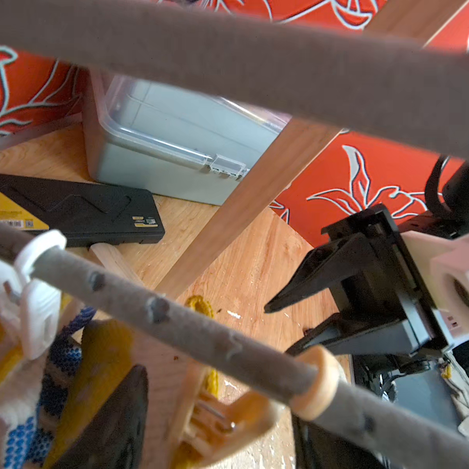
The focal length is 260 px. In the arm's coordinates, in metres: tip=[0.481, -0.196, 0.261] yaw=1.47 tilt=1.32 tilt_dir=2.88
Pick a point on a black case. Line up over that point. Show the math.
Black case: pixel (92, 212)
Where the gripper would land: (72, 459)
Offset right in the picture ≈ -0.069 m, after correcting for the viewing angle (in raw pixels, the point is right of the landing spot)
Offset up in the picture ≈ 0.238 m
Picture right, in the arm's axes = (cos(yaw), sin(yaw)) = (cos(1.47), sin(1.47)) = (0.101, 0.995)
Picture up, in the arm's axes = (-sin(yaw), cos(yaw)) = (-0.995, 0.101)
Move = offset right × picture right + offset up × picture up = -0.069 × (0.101, 0.995) + 0.238 × (-0.995, 0.101) = (-0.244, -0.045) m
New position = tip + move = (0.481, -0.196) + (-0.244, -0.045) = (0.237, -0.241) m
Length of the move = √((-0.244)² + (-0.045)²) = 0.248 m
Lined up before moving (within 0.02 m)? 0.248 ≥ 0.02, so no
